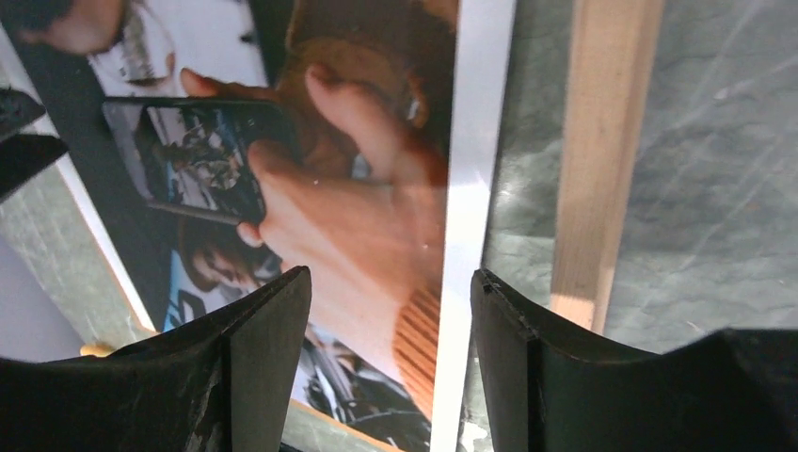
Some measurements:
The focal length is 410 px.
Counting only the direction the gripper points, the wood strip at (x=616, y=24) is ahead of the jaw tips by 2 centimetres.
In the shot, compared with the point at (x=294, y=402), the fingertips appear higher.
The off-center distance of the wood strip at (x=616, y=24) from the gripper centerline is 6 centimetres to the right.
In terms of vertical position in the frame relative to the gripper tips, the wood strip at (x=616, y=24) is further up.
